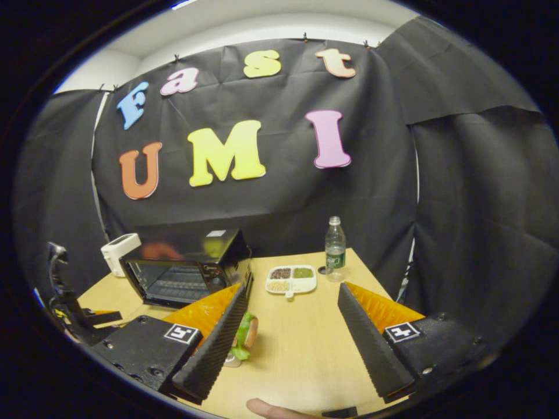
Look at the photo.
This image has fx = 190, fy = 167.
Q1. Please report the distance between the lens and point x=377, y=123. Answer in centimetres. Format: JSON
A1. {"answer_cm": 71.1}

Q2. Please report the distance between the lens and point x=322, y=183. Answer in centimetres. Format: JSON
A2. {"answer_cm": 77.9}

Q3. Please report the distance between the lens and point x=164, y=322. Answer in centimetres. Format: JSON
A3. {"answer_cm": 6.6}

